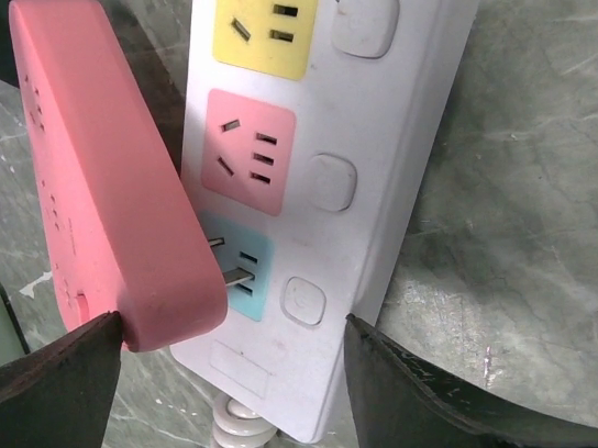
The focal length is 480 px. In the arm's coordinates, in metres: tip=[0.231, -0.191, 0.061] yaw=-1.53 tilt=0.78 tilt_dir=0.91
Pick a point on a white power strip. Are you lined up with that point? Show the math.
White power strip: pixel (306, 156)
Where the gripper would land, going straight down: (233, 321)
Offset right in the image ≈ 0.011 m
Offset up in the image ≈ 0.050 m
Image right, in the arm's axes = (cos(yaw), sin(yaw)) = (cos(-1.53), sin(-1.53)) = (0.041, -0.999)
Image up, in the arm's axes = (-sin(yaw), cos(yaw)) = (0.999, 0.041)
Move = offset right × image right + offset up × image up = 0.011 × (0.041, -0.999) + 0.050 × (0.999, 0.041) = (0.050, -0.009) m
Target = tip + move = (0.231, -0.191) + (0.050, -0.009) = (0.281, -0.200) m
Length of the move = √(0.050² + (-0.009)²) = 0.051 m
Lined up (within 0.02 m)? 0.051 ≥ 0.02, so no
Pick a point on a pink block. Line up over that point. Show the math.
Pink block: pixel (134, 266)
Where the gripper would land, going straight down: (233, 321)
Offset right in the image ≈ -0.020 m
Offset up in the image ≈ 0.020 m
Image right, in the arm's axes = (cos(yaw), sin(yaw)) = (cos(-1.53), sin(-1.53)) = (0.041, -0.999)
Image up, in the arm's axes = (-sin(yaw), cos(yaw)) = (0.999, 0.041)
Move = offset right × image right + offset up × image up = -0.020 × (0.041, -0.999) + 0.020 × (0.999, 0.041) = (0.019, 0.021) m
Target = tip + move = (0.231, -0.191) + (0.019, 0.021) = (0.250, -0.170) m
Length of the move = √(0.019² + 0.021²) = 0.028 m
Lined up already (within 0.02 m)? 0.028 ≥ 0.02, so no
